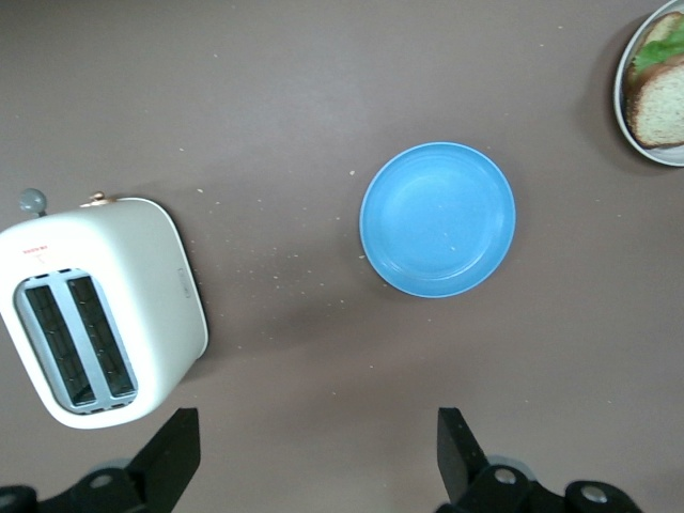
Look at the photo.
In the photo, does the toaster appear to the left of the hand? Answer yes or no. yes
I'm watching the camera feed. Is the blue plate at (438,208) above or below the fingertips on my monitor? In the frame, the blue plate at (438,208) is above the fingertips.
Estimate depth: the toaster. By my estimate, the toaster is 42.5 centimeters from the camera.
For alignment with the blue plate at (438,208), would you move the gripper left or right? In this image, the blue plate sits on the gripper's right.
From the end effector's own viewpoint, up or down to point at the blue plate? Seen from the hand camera, aiming at the blue plate calls for a shift up.
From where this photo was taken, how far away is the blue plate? Seen from the camera, the blue plate lies at a depth of 54.1 centimeters.
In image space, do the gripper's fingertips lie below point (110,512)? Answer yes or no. No.
